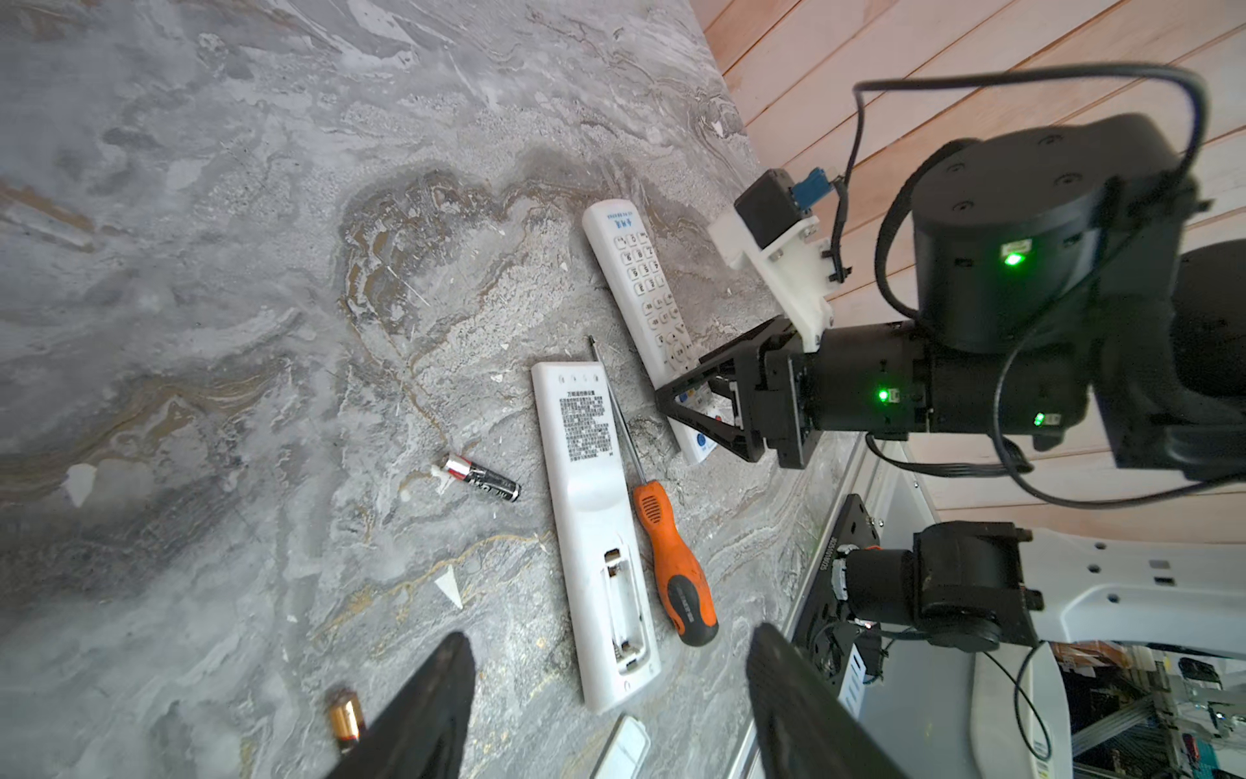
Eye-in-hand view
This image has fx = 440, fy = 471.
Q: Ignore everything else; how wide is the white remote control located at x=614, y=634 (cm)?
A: 4.6 centimeters.
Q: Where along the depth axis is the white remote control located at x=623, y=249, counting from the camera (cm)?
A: 31.4 centimeters.
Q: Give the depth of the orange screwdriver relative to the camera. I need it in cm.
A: 27.3 centimeters.
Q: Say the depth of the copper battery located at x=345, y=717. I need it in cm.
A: 16.9 centimeters.
